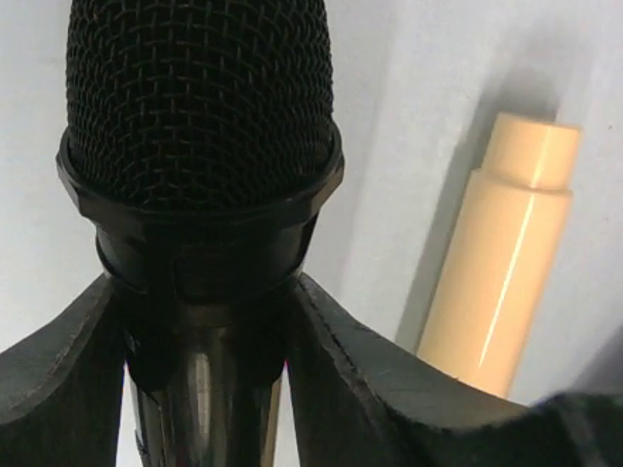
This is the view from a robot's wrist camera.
[request] What is the Euclidean distance between pixel column 147, row 211 and the black microphone located at column 198, row 71 (centimetres)? Digits only.
[reply] 2.3
[request] What's the straight distance from pixel column 193, row 330 over to pixel column 94, row 268 (centimetres)? Digits only.
[reply] 15.3
[request] Measure the straight-line distance from pixel column 77, row 316 to pixel column 241, row 116. I need it in centimetres. Digits only.
[reply] 4.8
[request] how about pixel column 241, row 116, is it farther than 5 cm from the camera
(Y/N)
[reply] Y
[request] So how far away from us is pixel column 77, row 316 in this picture (centimetres)? Digits only.
[reply] 10.6
[request] Depth reading at the black microphone located at column 198, row 71 (centimetres)? Digits only.
[reply] 8.9
[request] Tell me: pixel column 94, row 268 or pixel column 147, row 211, which is nearer the camera?
[reply] pixel column 147, row 211
[request] Compared with pixel column 193, row 330, is pixel column 516, row 104 farther from the camera? (Y/N)
[reply] Y
